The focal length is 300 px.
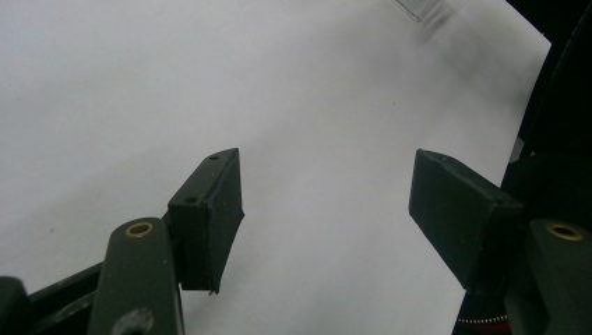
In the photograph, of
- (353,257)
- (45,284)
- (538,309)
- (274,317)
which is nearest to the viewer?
(538,309)

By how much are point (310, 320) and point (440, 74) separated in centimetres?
25.7

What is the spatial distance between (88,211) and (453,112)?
0.283 metres

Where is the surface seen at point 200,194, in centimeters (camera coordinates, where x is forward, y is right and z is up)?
(7.3, -2.3, -0.6)

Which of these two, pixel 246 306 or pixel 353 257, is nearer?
pixel 246 306

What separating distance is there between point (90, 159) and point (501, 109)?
14.12 inches

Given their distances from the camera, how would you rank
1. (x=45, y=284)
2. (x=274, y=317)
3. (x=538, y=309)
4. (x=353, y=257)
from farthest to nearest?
(x=353, y=257) > (x=274, y=317) > (x=45, y=284) > (x=538, y=309)

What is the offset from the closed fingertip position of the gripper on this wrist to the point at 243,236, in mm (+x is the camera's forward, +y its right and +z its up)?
(42, -36, -28)

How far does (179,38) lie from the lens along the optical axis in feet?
0.629

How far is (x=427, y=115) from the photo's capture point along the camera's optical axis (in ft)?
0.848

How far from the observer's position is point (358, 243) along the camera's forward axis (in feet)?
0.590

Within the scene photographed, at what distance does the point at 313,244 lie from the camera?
16.9cm

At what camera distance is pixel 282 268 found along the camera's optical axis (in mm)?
156

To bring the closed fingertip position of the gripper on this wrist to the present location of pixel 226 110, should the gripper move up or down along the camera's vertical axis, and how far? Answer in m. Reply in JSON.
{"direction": "up", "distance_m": 0.042}

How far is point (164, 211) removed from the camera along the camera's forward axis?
14.6 cm

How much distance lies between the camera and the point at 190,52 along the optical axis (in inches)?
7.51

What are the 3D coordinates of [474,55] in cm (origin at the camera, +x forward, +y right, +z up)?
(33.6, 19.9, 12.6)

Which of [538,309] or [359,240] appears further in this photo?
[359,240]

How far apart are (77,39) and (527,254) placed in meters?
0.217

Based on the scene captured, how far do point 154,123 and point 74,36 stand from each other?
6.6cm

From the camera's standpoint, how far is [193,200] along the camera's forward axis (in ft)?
0.235

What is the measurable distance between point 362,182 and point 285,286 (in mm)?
85

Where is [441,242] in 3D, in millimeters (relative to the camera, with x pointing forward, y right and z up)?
(93, 45, -23)

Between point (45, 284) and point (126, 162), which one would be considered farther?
point (126, 162)

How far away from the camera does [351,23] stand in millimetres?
271

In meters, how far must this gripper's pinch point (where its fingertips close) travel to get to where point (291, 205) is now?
0.063

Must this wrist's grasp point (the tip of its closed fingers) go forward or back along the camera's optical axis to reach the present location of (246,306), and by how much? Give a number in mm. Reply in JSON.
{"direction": "forward", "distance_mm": 29}
